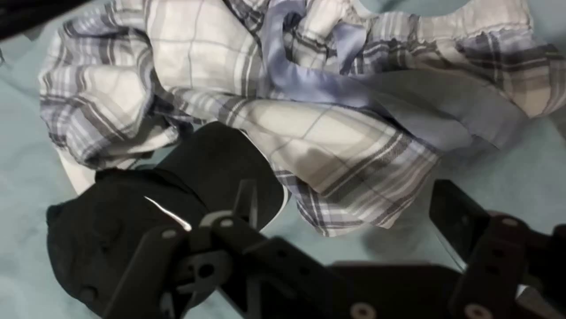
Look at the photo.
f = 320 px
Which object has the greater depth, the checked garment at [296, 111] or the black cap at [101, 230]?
Between the checked garment at [296, 111] and the black cap at [101, 230], the greater distance from the camera belongs to the black cap.
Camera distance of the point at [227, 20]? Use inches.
The distance from the camera to the point at [227, 20] comes out to 10 in.
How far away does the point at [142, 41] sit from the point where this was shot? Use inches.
The z-distance from the camera to the point at [142, 41] is 11 in.
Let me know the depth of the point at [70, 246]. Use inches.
Relative to the camera, the point at [70, 246] sits at a depth of 12 in.
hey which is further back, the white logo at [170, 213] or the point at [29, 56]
Of the white logo at [170, 213] and the point at [29, 56], the one farther from the camera is the point at [29, 56].
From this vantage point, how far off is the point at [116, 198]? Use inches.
The z-distance from the camera to the point at [116, 198] is 12 in.
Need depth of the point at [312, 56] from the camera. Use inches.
The camera depth at the point at [312, 56] is 10 in.
